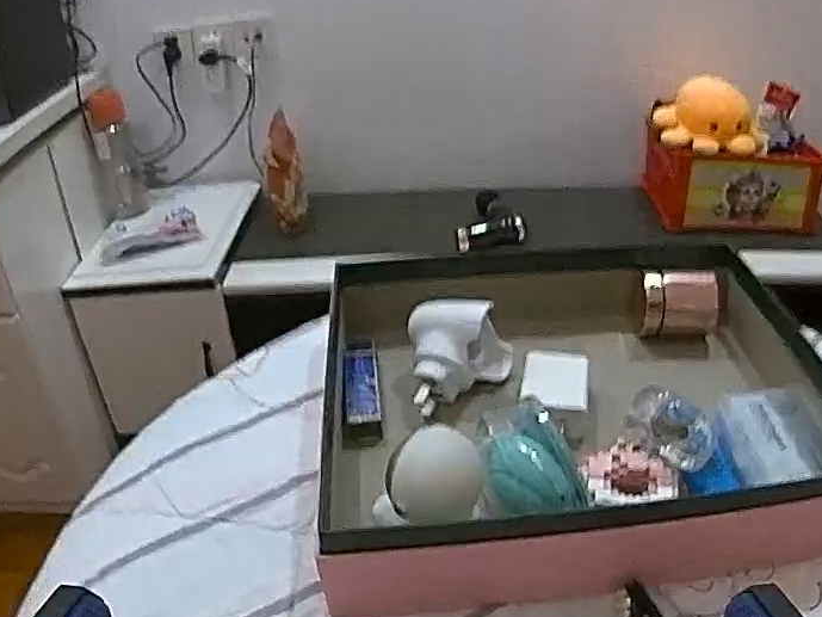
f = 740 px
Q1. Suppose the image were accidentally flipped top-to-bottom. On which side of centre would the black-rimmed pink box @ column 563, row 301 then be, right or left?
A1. Right

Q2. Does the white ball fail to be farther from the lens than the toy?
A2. Yes

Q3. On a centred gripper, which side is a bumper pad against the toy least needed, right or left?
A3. Left

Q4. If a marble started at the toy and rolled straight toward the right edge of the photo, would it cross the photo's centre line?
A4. No

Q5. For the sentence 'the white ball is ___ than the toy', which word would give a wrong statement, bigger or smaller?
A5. Bigger

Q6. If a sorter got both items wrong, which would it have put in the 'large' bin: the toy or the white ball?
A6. The white ball

